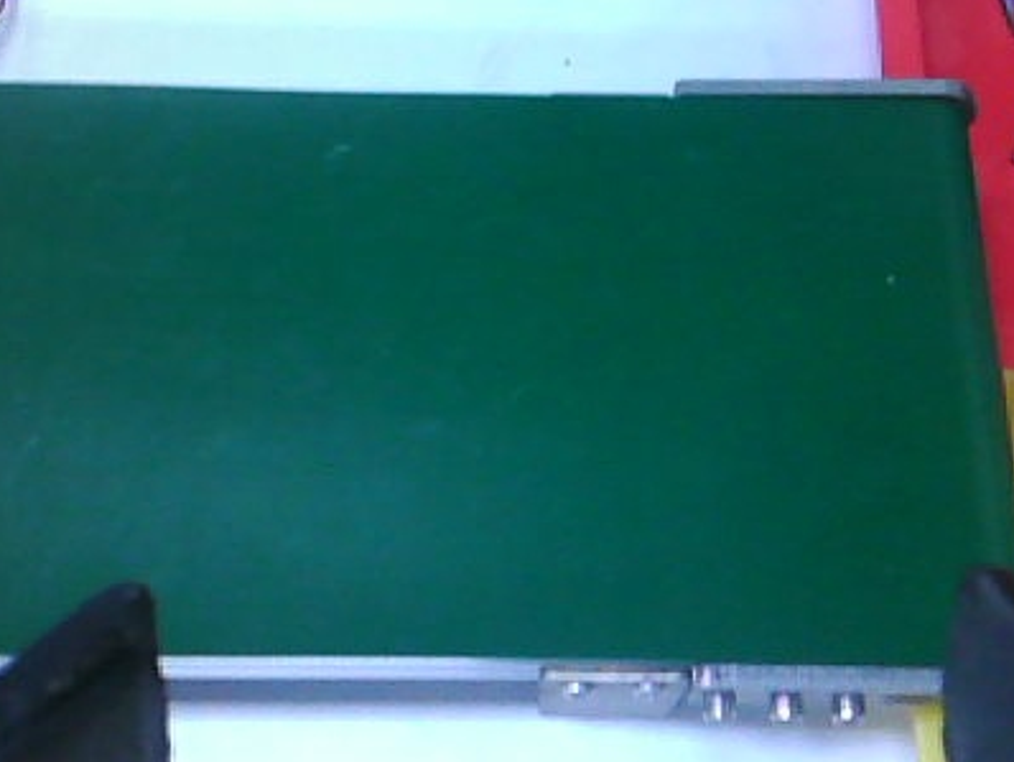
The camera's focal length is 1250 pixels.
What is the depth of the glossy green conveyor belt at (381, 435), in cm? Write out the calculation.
Actual size ≈ 14.0 cm
Endpoints: (380, 654), (385, 99)
Apparent size = √((385 − 380)² + (654 − 99)²) = 555 px
Distance = focal length × actual size ÷ apparent size = 1250 × 14.0 ÷ 555 = 31.5 cm
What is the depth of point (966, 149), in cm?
32.9
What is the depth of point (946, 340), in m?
0.30
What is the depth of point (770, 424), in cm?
29.5
